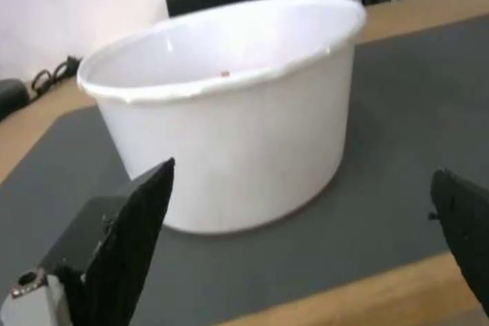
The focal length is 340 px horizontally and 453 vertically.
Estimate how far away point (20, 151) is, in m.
0.416
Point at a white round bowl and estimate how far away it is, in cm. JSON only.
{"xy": [235, 90], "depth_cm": 18.2}
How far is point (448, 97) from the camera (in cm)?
35.3
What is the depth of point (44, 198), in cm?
31.0
